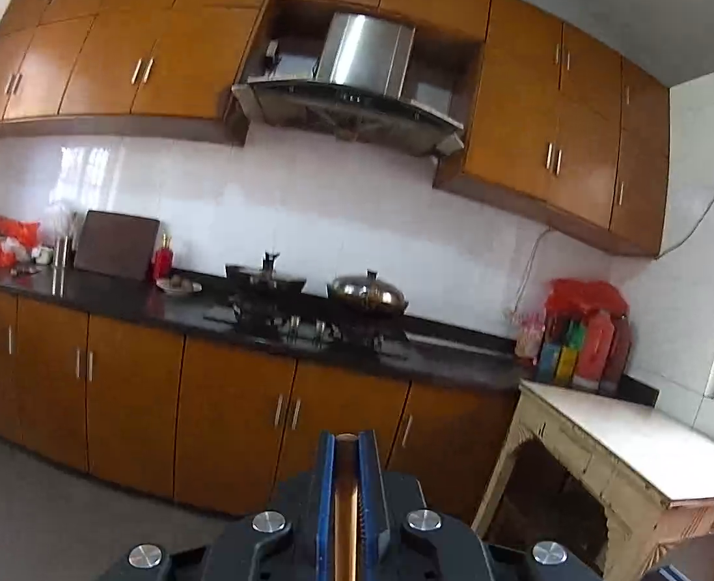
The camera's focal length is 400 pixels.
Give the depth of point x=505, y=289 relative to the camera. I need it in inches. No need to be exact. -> 73
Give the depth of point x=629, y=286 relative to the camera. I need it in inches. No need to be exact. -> 68
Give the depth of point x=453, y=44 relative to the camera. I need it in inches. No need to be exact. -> 57
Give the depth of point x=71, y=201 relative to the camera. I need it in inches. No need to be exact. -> 63
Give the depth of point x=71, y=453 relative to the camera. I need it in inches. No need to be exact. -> 46
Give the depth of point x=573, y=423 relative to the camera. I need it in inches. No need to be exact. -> 36
